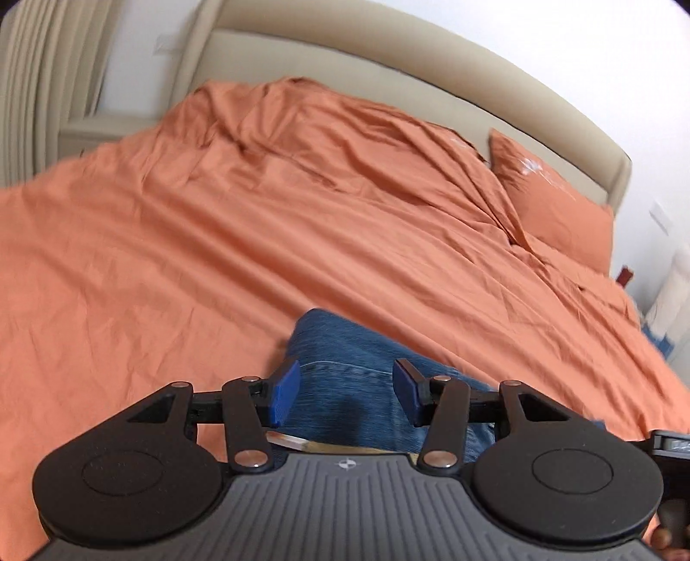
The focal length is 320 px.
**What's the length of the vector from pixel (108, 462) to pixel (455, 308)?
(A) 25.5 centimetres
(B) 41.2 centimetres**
B

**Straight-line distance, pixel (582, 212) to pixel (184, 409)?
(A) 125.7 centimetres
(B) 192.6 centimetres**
A

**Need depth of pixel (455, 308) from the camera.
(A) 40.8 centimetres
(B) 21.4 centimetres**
A

